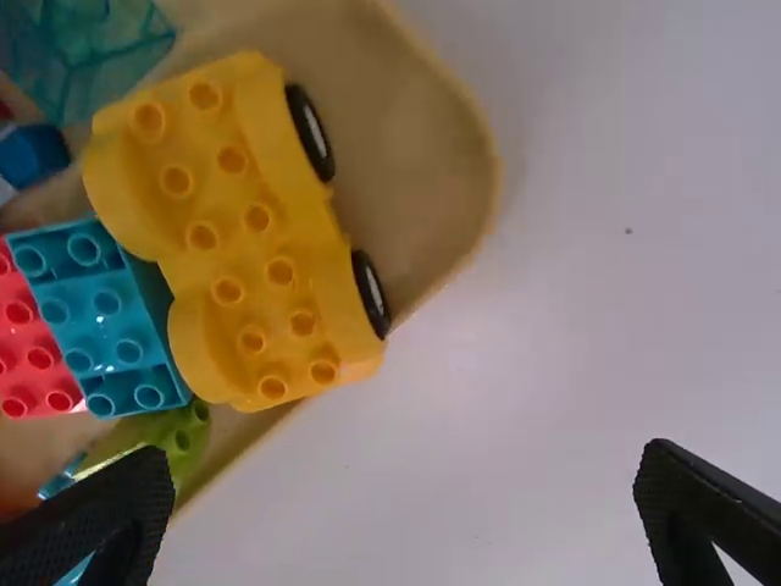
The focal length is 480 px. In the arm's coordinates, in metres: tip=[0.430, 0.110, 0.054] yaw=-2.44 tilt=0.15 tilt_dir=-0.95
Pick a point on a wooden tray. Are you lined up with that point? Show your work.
Wooden tray: pixel (391, 136)
Spot straight below the gripper: (399, 329)
Offset right in the picture ≈ -0.002 m
Offset up in the picture ≈ 0.064 m
Picture right, in the arm's axes = (cos(yaw), sin(yaw)) = (cos(-2.44), sin(-2.44)) = (-0.764, -0.645)
Picture up, in the arm's axes = (-sin(yaw), cos(yaw)) = (0.645, -0.764)
Move = offset right × picture right + offset up × picture up = -0.002 × (-0.764, -0.645) + 0.064 × (0.645, -0.764) = (0.043, -0.048) m
Goal = tip + move = (0.430, 0.110) + (0.043, -0.048) = (0.473, 0.062) m
Distance to move = √(0.043² + (-0.048)²) = 0.064 m
Lined up (within 0.02 m)? 0.064 ≥ 0.02, so no
